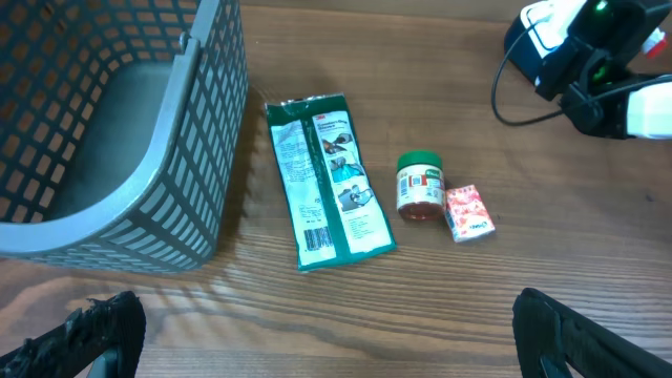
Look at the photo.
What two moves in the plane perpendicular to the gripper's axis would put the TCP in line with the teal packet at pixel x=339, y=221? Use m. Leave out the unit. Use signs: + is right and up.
+0.004, -0.182
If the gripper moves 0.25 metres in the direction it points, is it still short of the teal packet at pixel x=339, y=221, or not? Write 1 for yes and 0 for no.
1
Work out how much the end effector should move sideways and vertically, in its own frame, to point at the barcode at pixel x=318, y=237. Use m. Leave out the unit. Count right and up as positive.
-0.025, -0.196
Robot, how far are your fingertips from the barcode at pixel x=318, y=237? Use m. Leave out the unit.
0.380
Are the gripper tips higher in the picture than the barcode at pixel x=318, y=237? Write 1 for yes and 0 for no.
0
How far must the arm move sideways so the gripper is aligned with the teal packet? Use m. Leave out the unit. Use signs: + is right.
+0.004
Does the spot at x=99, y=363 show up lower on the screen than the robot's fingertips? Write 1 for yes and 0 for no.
1
